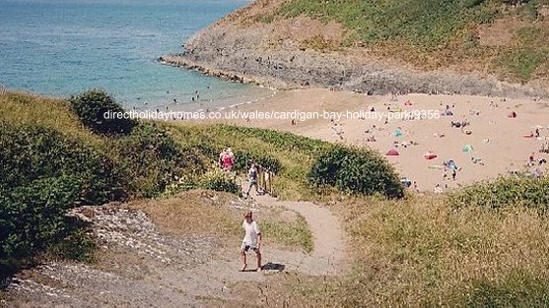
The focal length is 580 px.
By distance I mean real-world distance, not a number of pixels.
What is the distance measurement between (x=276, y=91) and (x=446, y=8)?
2242cm

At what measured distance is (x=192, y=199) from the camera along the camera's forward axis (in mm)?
17752

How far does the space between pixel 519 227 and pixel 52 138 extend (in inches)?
566

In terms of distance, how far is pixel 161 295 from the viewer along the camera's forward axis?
39.0 feet

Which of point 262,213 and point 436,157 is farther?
point 436,157

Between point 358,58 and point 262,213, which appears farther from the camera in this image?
point 358,58

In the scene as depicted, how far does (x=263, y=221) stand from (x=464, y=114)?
26282mm

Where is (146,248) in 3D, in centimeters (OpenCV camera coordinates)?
(-309, 226, 1404)

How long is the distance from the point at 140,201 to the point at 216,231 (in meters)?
2.94

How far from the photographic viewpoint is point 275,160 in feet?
80.8

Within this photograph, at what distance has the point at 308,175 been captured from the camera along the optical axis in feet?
74.2

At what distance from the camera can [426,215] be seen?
1560 cm

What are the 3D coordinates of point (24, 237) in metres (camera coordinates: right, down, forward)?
(-5.62, 1.87, 13.06)

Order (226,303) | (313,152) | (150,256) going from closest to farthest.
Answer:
1. (226,303)
2. (150,256)
3. (313,152)

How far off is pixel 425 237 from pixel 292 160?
12339 millimetres

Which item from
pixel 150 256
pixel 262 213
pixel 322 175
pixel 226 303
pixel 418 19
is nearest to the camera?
pixel 226 303

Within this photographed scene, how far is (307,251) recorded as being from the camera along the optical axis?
15.0 metres

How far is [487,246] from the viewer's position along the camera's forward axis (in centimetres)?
1225

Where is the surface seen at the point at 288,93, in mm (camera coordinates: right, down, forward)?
(1352, -5901, 56014)

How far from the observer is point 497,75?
50411mm

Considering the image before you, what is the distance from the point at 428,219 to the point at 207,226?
5.90 meters

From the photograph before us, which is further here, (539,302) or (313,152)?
(313,152)

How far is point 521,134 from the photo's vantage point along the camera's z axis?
107 feet
